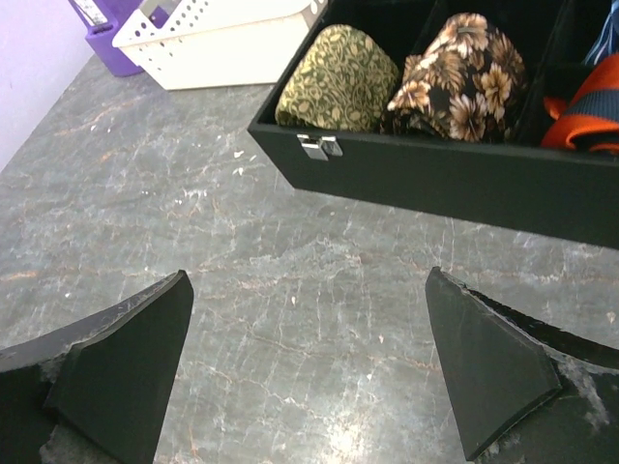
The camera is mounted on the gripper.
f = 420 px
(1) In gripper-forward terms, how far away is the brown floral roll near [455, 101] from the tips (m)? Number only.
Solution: 0.107
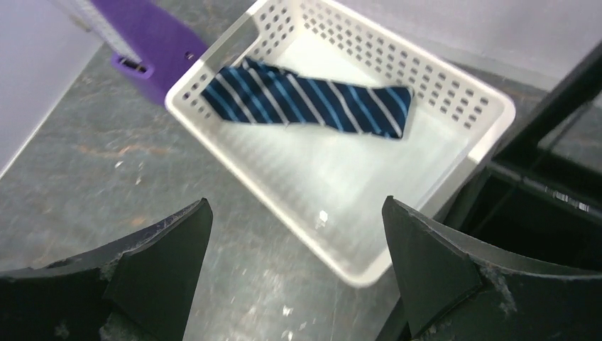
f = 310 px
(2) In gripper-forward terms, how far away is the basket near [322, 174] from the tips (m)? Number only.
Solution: 0.145
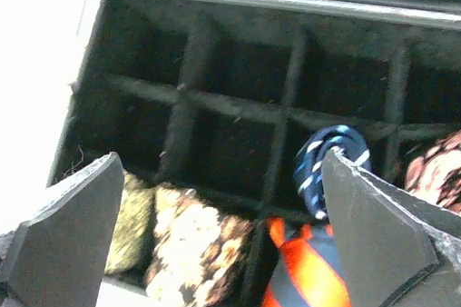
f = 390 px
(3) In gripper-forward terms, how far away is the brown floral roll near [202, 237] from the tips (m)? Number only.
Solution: 0.024
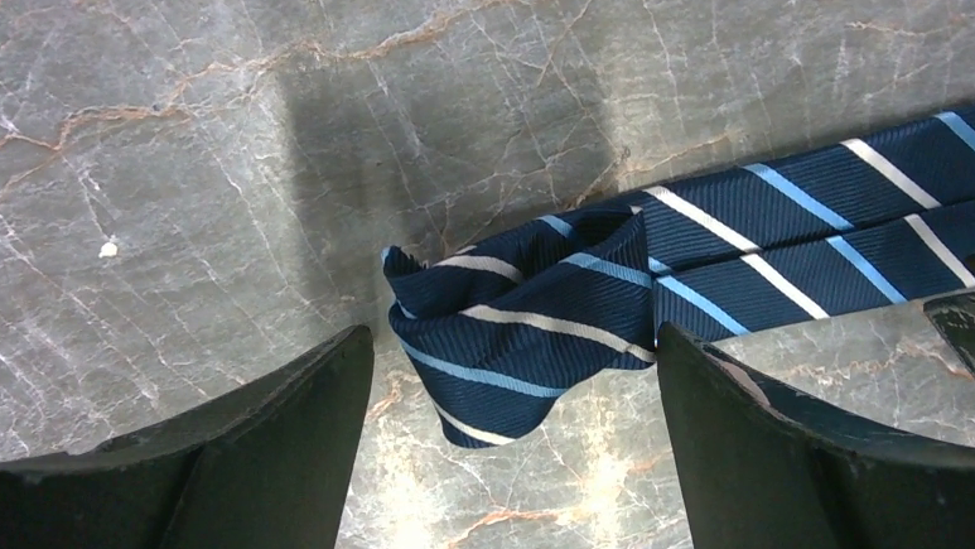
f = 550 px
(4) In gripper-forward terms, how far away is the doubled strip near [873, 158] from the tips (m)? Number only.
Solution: 0.033
